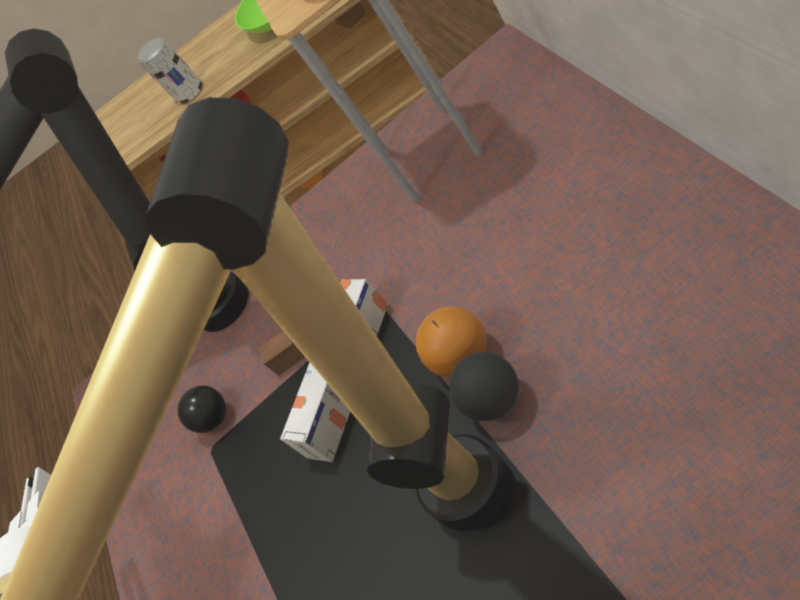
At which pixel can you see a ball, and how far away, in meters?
(483,386), 0.775 meters

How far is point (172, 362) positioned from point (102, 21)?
3.144 metres

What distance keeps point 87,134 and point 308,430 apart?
38.9 cm

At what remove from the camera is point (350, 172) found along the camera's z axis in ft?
3.765

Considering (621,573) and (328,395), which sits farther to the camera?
(328,395)

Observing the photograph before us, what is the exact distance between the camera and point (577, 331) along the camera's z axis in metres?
0.830

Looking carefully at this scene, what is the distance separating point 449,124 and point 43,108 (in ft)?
1.628

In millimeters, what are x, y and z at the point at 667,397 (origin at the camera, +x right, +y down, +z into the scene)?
(238, 87, 746)

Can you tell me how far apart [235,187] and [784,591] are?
1.632 feet

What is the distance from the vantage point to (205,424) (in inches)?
38.30

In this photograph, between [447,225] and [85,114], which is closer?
[85,114]

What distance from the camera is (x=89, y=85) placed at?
339.4 centimetres

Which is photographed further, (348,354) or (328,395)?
(328,395)

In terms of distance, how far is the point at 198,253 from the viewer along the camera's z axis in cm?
45.1

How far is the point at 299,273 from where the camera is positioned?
496 millimetres

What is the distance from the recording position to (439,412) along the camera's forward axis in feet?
2.288

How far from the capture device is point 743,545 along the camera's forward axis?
2.134 ft

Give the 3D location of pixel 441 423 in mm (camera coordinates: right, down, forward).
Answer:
(34, 102, 695)
